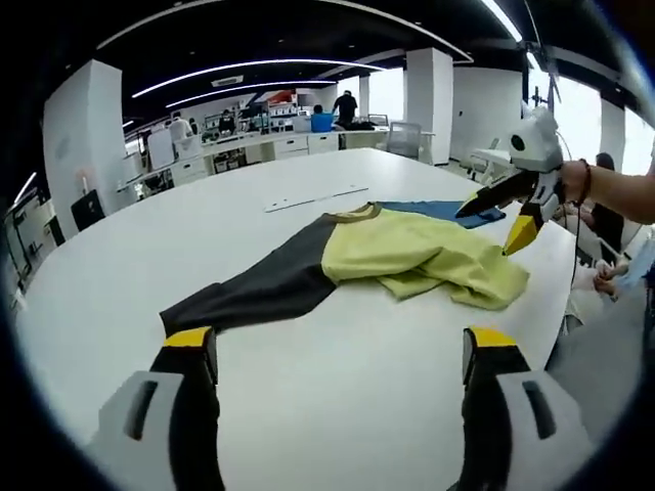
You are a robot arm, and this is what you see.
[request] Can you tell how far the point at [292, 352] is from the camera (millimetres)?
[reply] 203
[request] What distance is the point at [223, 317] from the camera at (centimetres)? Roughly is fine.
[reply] 23
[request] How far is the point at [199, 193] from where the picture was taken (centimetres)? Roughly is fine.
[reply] 66
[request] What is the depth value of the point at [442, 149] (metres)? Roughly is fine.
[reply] 3.95
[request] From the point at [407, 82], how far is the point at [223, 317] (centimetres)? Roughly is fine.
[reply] 515
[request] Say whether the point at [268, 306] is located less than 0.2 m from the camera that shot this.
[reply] No.
